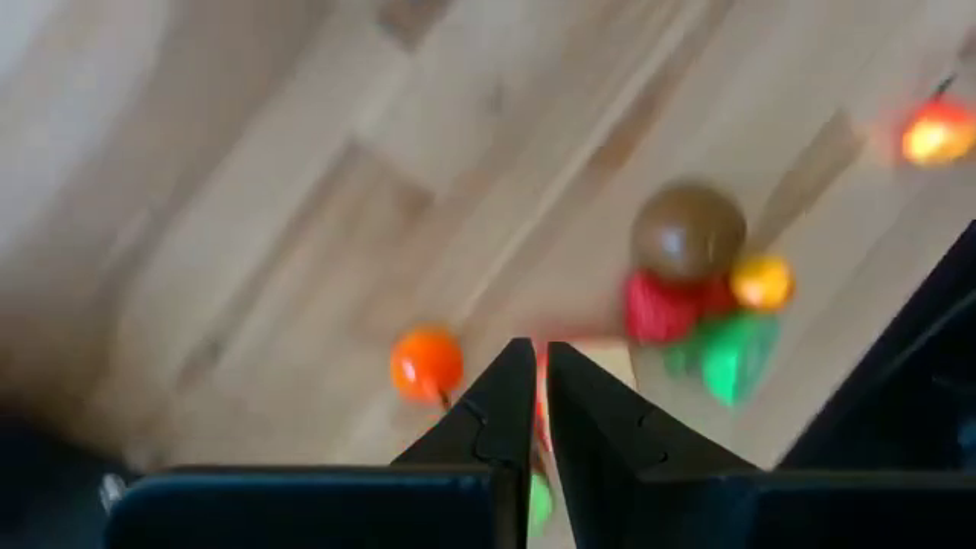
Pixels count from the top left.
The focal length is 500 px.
the small orange fruit @ [424, 359] grip opening (cm): 3.1
depth of the small orange fruit @ [424, 359] (cm): 21.1
